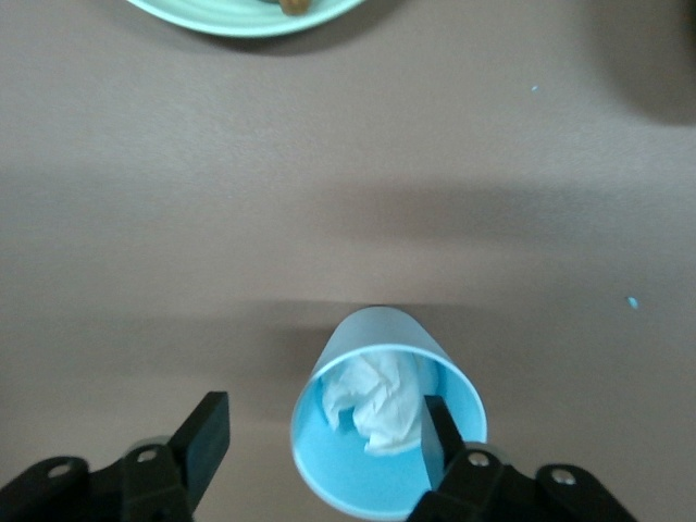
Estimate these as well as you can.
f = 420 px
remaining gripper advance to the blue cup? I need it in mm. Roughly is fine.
About 19 mm along the axis.
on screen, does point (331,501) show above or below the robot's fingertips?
In the photo, point (331,501) is below the robot's fingertips.
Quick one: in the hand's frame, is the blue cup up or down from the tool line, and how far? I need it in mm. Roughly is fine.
I'd say 38 mm down.
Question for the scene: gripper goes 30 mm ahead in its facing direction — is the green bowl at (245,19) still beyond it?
yes
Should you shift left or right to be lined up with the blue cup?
The answer is right.
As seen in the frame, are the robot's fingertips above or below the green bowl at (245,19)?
In the frame, the robot's fingertips are below the green bowl at (245,19).
